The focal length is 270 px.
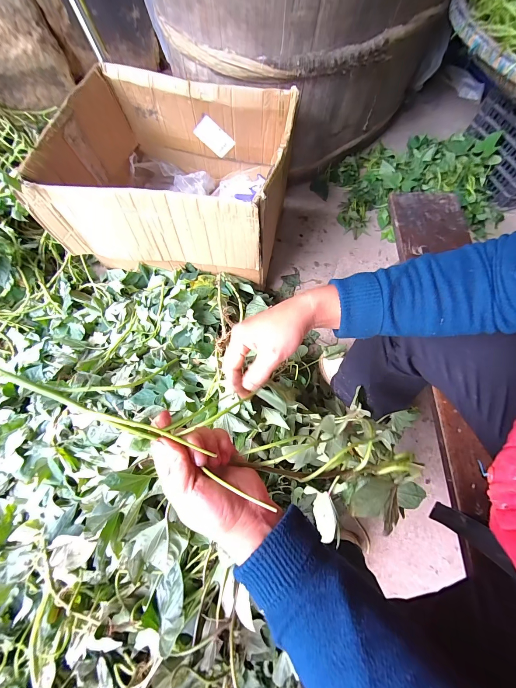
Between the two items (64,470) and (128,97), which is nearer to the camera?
(64,470)

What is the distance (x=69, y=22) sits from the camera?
2.935 feet

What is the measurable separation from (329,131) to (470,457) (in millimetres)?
1054

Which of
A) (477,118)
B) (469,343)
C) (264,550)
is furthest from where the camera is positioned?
(477,118)

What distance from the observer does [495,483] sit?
0.738 feet

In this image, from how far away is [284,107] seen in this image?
710 millimetres

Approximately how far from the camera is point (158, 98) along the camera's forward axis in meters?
0.728

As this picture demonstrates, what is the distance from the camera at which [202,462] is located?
0.769 ft

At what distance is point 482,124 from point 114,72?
51.51 inches

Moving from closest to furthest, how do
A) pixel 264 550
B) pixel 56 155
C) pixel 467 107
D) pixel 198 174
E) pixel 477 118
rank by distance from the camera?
pixel 264 550 → pixel 56 155 → pixel 198 174 → pixel 477 118 → pixel 467 107

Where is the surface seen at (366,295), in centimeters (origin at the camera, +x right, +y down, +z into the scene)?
(11.3, -5.1, 28.2)

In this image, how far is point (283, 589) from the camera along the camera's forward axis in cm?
20.2

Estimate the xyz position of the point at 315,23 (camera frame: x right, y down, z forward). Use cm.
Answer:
(13.4, -74.1, 62.5)

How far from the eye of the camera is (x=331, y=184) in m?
1.115

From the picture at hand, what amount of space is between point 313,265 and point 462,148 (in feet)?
2.409

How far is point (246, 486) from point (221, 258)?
1.918ft

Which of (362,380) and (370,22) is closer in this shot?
(362,380)

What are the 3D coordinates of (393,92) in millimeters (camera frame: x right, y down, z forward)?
(521, -967, 1040)

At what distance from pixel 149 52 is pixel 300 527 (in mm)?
1612

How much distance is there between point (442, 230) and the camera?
625 mm

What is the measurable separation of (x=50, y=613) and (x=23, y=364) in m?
0.572

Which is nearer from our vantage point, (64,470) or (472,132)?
(64,470)

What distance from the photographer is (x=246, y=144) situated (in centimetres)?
82.2
